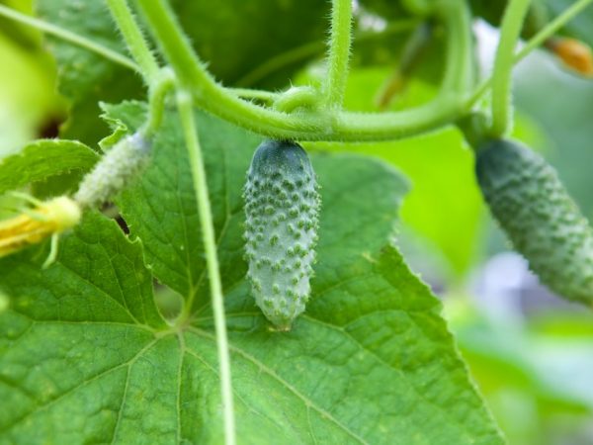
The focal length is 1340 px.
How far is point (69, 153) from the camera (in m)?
0.38
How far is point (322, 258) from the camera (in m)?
0.45
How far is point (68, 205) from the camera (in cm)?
35.6
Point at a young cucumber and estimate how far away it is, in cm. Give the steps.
Location: (281, 229)
Opposite edges: (279, 140), (281, 328)
Apparent size = √((281 - 279)² + (328 - 140)²) = 188 px
Actual size ≈ 5.5 cm
Distance = focal length × actual size / apparent size = 1340 × 5.5 / 188 = 39.2 cm
